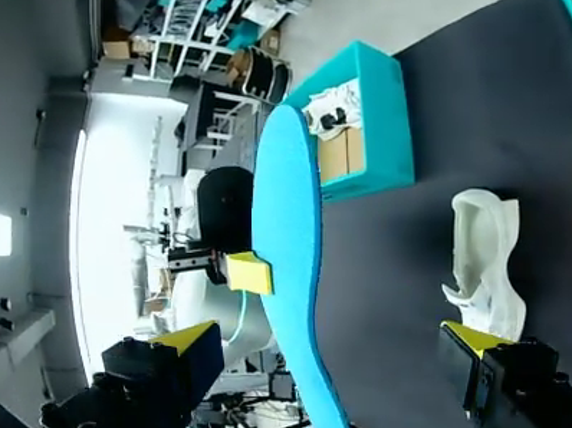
Point <423, 171> sits 55.8cm from the camera.
Between point <351, 20> and point <375, 50>, the lens is nearest to point <375, 50>.
The distance from the camera to point <305, 175> is 15.6cm.
Point <362, 338> lies at roughly 70.0cm from the camera.
